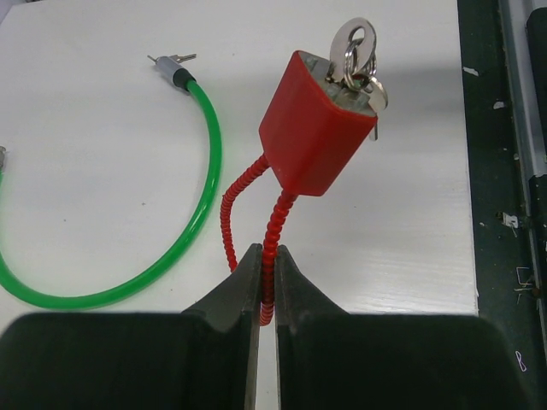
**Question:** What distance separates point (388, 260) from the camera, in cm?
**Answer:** Around 25.1 centimetres.

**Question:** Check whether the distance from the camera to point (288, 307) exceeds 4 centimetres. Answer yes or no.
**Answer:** Yes.

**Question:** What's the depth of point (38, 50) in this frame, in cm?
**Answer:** Around 49.7 centimetres.

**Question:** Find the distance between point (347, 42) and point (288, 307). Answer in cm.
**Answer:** Around 6.8 centimetres.

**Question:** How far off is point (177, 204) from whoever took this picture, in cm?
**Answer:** Around 31.9 centimetres.

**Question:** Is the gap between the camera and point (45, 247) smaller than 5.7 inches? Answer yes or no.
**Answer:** No.

